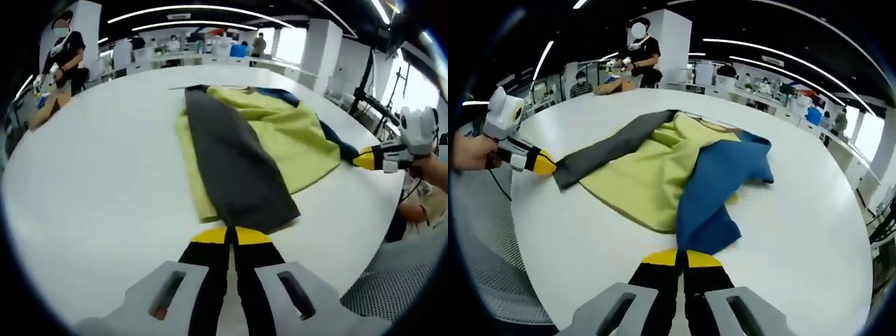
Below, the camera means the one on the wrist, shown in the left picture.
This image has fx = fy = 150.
Guess how far the spot at (191,265) is from the lens.
Answer: about 2.4 in
What's the camera depth reading for the table at (105,188)?
Answer: about 5.6 in
depth of the spot at (174,171)
Answer: about 6.8 in
Please report the distance between the lens and the spot at (237,280).
Answer: about 3.7 in
Please report the distance between the lens and the spot at (226,205).
Answer: about 5.4 in
distance camera the spot at (132,59)
Answer: about 57.1 in
